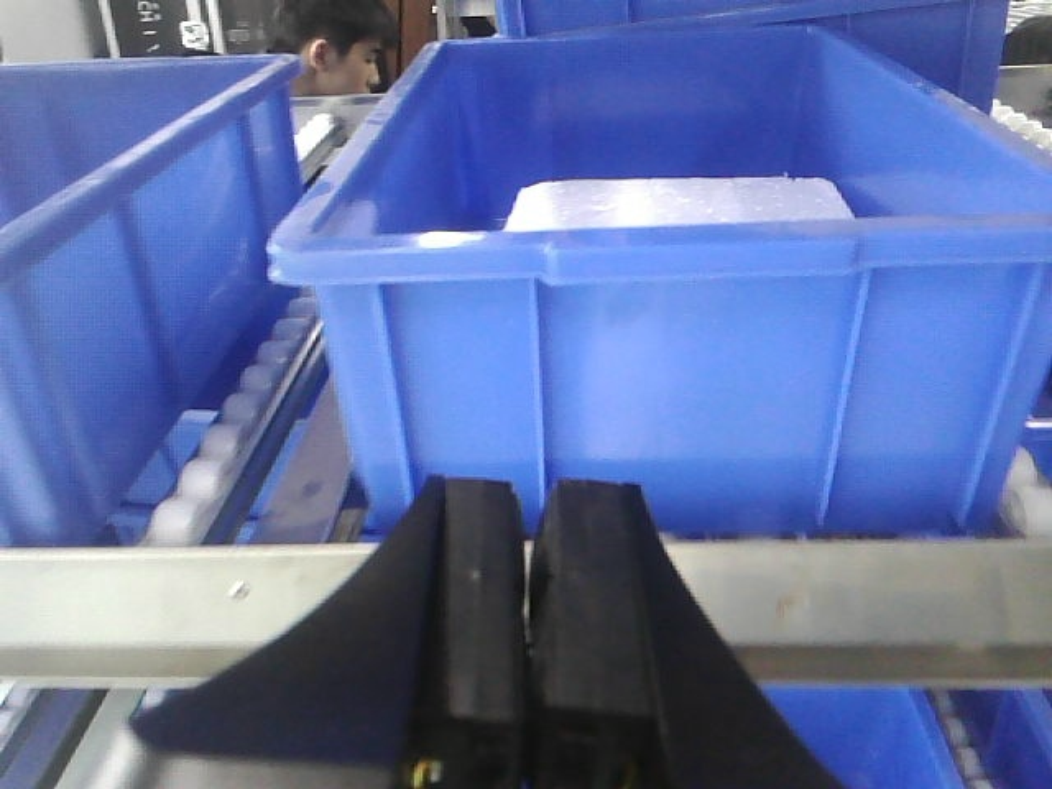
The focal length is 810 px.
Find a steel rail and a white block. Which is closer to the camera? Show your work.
Steel rail: at (857, 600), depth: about 39.5 cm
White block: at (676, 203), depth: about 60.0 cm
Compare the depths: 39.5 < 60.0
Closer to the camera: steel rail
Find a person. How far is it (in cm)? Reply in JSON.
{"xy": [339, 35], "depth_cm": 155.4}
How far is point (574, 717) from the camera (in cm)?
7.7
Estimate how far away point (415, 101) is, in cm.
58.6
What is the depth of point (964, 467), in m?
0.394
